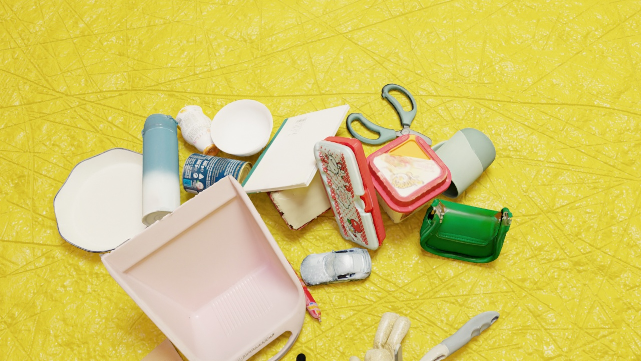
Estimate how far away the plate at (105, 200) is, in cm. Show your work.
Endpoints: (104, 151), (104, 252)
Physical span ≈ 18.8 cm
Span in the image = 252 - 151 = 101 px
Focal length ≈ 460 px
Depth = focal length × physical span / span in the image = 460 × 18.8 / 101 = 85.6 cm
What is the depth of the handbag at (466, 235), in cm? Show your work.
Endpoints: (421, 226), (504, 237)
Physical span ≈ 13.4 cm
Span in the image = √((504 - 421)² + (237 - 226)²) = 84 px
Depth = focal length × physical span / span in the image = 460 × 13.4 / 84 = 73.4 cm
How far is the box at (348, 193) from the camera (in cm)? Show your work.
Endpoints: (333, 136), (367, 248)
Physical span ≈ 18.7 cm
Span in the image = √((367 - 333)² + (248 - 136)²) = 117 px
Depth = focal length × physical span / span in the image = 460 × 18.7 / 117 = 73.5 cm
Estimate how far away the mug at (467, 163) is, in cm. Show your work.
Endpoints: (477, 129), (449, 197)
Physical span ≈ 12.9 cm
Span in the image = √((477 - 449)² + (197 - 129)²) = 74 px
Depth = focal length × physical span / span in the image = 460 × 12.9 / 74 = 80.2 cm
